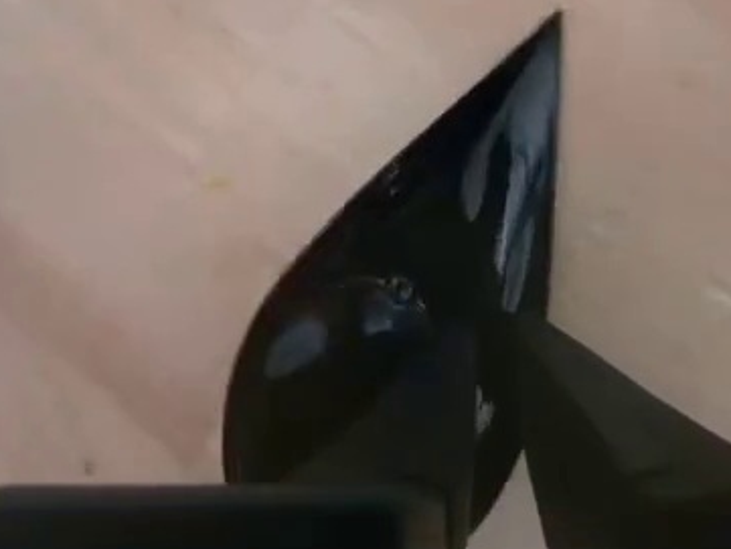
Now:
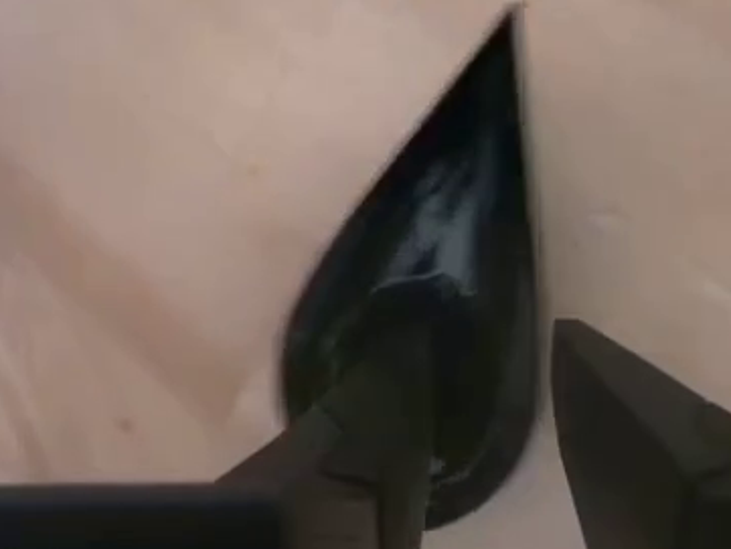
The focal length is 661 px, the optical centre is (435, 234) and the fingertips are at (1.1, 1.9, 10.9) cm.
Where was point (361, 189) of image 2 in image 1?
[343, 201]
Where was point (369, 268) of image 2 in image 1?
[347, 282]
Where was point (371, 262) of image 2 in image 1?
[350, 276]
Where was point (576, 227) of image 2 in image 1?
[572, 233]
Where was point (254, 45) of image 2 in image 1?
[215, 50]
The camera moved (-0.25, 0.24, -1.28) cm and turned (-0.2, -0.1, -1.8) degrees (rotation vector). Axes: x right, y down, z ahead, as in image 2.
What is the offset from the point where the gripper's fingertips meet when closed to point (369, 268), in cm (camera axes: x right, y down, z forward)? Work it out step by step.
Same point in image 1: (347, 282)
Lens distortion: small
With the camera's turn undone = (347, 282) rotated by (0.2, 0.1, 1.8) degrees = (347, 277)
Parallax in x = 347 - 369 = -22 px
Pixels from centre = 347 - 435 = -88 px
Depth = (focal length * move right - pixels from centre * move ahead) / parallax = (661 * (-0.25) - (-88) * (-1.28)) / (-22) = (-165.25 - 112.64) / (-22) = -277.89 / (-22) = 12.6 cm
Right of the camera = (x - centre x) * depth / focal length = (369 - 435) * 12.6 / 661 = -1.3 cm
Down from the camera = (y - centre y) * depth / focal length = (268 - 234) * 12.6 / 661 = 0.6 cm
Offset = (right, down, depth) - fingertips = (-1.3, 0.6, 12.6) - (1.1, 1.9, 10.9) = (-2.4, -1.3, 1.7) cm
Between the fingers? no
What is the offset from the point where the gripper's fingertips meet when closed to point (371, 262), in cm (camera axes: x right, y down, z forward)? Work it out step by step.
Same point in image 1: (350, 276)
Lens distortion: small
With the camera's turn undone = (350, 276) rotated by (0.2, 0.1, 1.8) degrees = (350, 271)
Parallax in x = 350 - 371 = -21 px
Pixels from centre = 350 - 435 = -85 px
Depth = (focal length * move right - pixels from centre * move ahead) / parallax = (661 * (-0.25) - (-85) * (-1.28)) / (-21) = (-165.25 - 108.8) / (-21) = -274.05 / (-21) = 13.1 cm
Right of the camera = (x - centre x) * depth / focal length = (371 - 435) * 13.1 / 661 = -1.3 cm
Down from the camera = (y - centre y) * depth / focal length = (262 - 234) * 13.1 / 661 = 0.6 cm
Offset = (right, down, depth) - fingertips = (-1.3, 0.6, 13.1) - (1.1, 1.9, 10.9) = (-2.4, -1.3, 2.2) cm
Between the fingers? no
